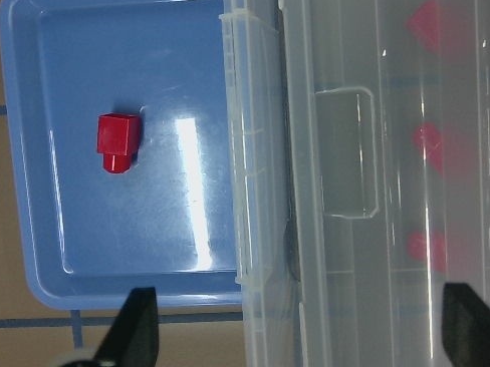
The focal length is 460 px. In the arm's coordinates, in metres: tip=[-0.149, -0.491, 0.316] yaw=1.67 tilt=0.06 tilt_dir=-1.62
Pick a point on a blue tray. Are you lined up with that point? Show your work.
Blue tray: pixel (95, 45)
Going straight down, the gripper lands at: (291, 154)
Gap right in the picture ≈ -0.201 m
Gap up in the picture ≈ 0.112 m
Picture right, in the arm's axes = (cos(yaw), sin(yaw)) = (cos(1.67), sin(1.67)) = (-0.099, 0.995)
Picture up, in the arm's axes = (-sin(yaw), cos(yaw)) = (-0.995, -0.099)
Move = gap right × picture right + gap up × picture up = -0.201 × (-0.099, 0.995) + 0.112 × (-0.995, -0.099) = (-0.092, -0.211) m
Goal = tip + move = (-0.149, -0.491) + (-0.092, -0.211) = (-0.241, -0.702) m
Distance to move = √((-0.092)² + (-0.211)²) = 0.230 m
Lined up (within 0.02 m)? 0.230 ≥ 0.02, so no
